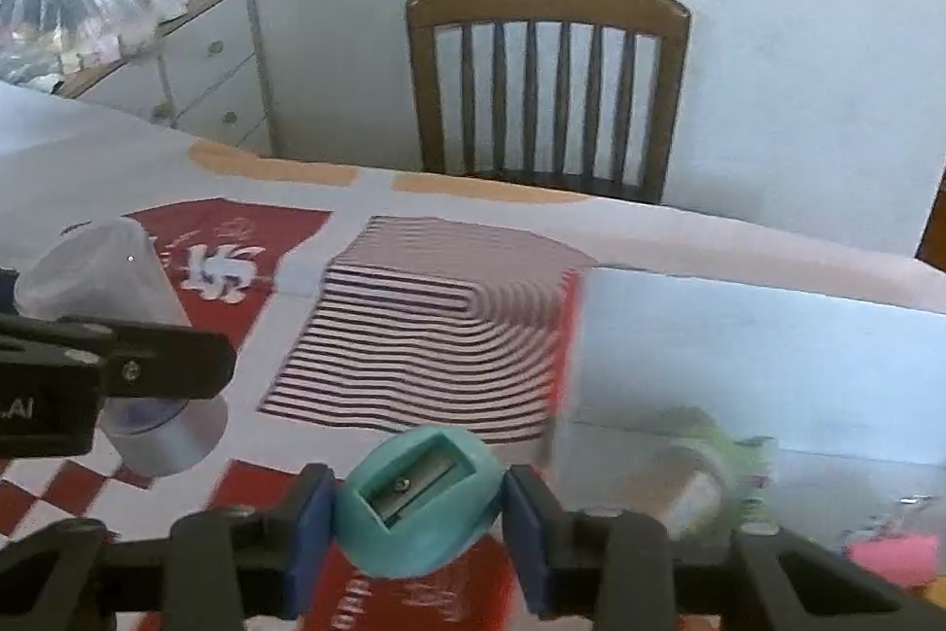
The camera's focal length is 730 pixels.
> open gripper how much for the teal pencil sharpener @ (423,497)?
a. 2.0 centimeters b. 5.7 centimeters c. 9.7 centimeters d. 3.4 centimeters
d.
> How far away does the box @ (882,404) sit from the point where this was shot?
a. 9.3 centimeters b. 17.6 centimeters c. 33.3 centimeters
c.
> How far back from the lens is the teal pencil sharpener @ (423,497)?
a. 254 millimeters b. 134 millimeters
b.
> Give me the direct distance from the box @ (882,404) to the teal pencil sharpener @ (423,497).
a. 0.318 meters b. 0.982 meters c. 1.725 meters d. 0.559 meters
a.
